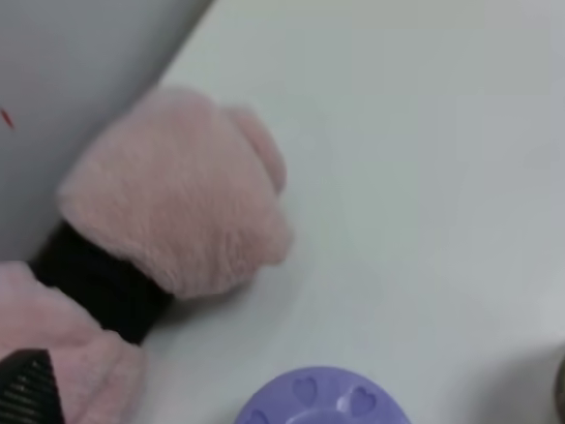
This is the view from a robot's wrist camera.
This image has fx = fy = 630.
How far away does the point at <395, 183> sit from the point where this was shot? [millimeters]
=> The camera is 321 millimeters from the point at <395, 183>.
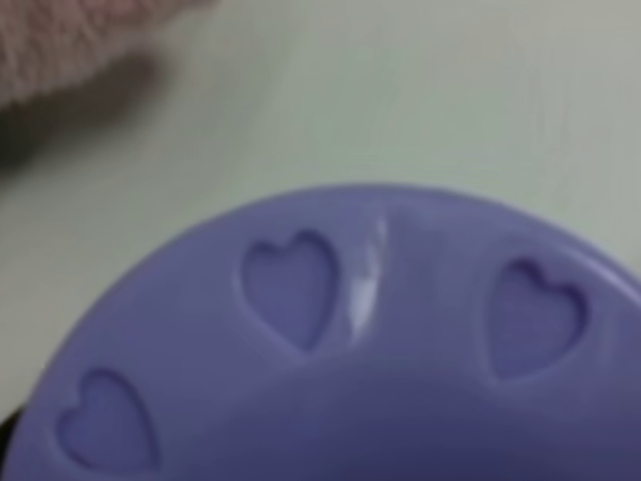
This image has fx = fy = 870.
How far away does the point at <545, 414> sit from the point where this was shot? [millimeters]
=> The camera is 74 millimeters from the point at <545, 414>.
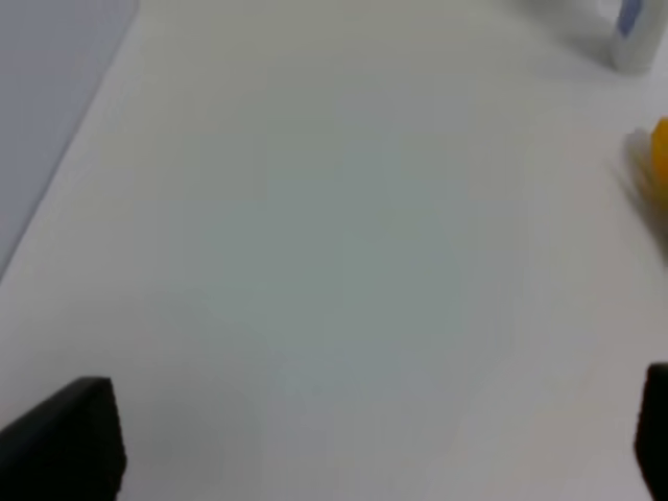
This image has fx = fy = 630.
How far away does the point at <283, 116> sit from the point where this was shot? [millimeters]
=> The camera is 551 millimeters from the point at <283, 116>.
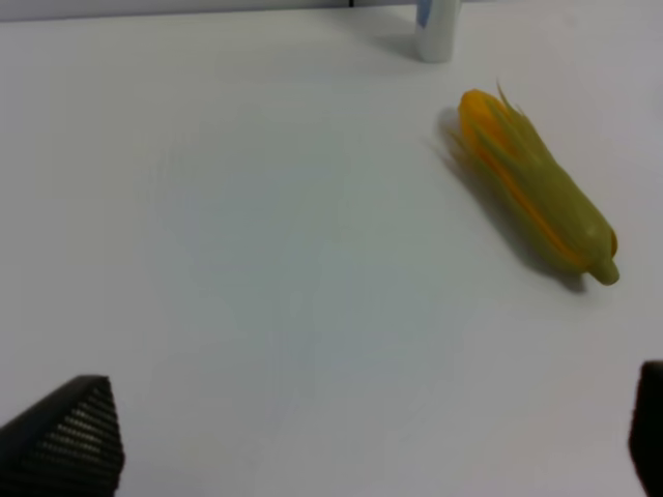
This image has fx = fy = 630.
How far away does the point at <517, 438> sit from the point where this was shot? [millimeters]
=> The camera is 367 millimeters from the point at <517, 438>.
